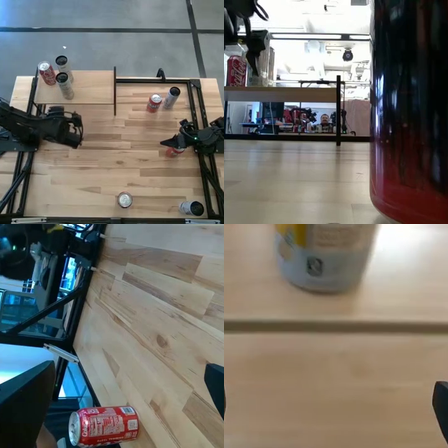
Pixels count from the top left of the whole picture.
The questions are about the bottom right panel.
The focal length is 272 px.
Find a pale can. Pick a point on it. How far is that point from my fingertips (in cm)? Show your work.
Where the fingertips would meet: pixel (329, 397), depth ≈ 11.0 cm
Pale can: pixel (323, 239), depth ≈ 12.4 cm
Forward = object depth − fingertip depth = 12.4 − 11.0 = 1.4 cm
Right of the fingertips ≈ -0.2 cm
Down from the fingertips ≈ -7.0 cm
Straight-line distance = √(forward² + right² + down²) = √(1.4² + (-0.2)² + (-7.0)²) = 7.1 cm
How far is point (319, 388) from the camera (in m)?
0.286
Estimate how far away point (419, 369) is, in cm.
30.3
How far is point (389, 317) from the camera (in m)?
0.151
